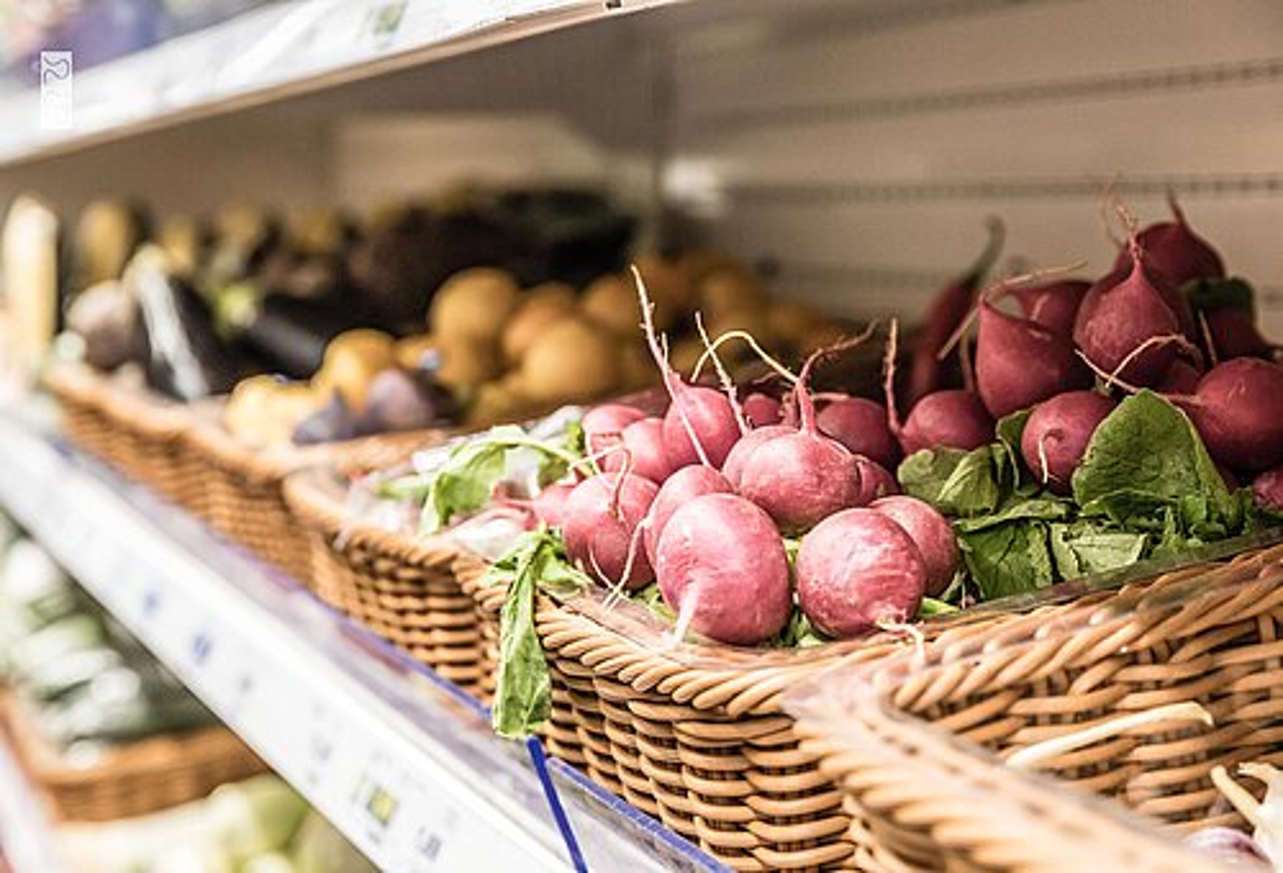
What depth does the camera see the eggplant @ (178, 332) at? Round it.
about 223 cm
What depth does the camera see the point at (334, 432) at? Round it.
about 182 cm
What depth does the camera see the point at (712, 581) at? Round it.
about 121 cm
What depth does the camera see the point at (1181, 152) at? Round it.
about 175 cm
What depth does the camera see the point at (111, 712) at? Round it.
about 238 cm
